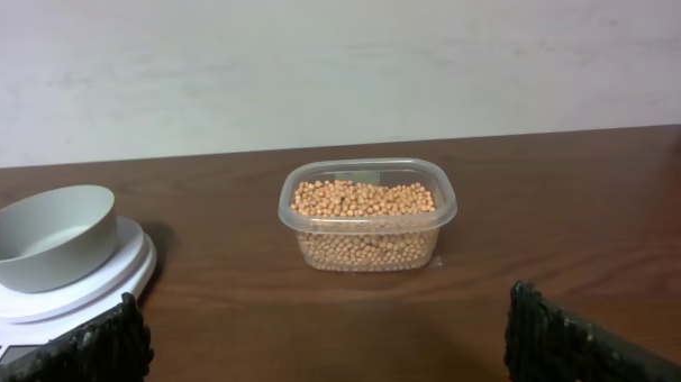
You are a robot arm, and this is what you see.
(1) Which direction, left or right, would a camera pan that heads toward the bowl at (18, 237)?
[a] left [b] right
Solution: a
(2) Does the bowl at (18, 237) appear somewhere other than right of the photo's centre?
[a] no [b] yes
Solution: b
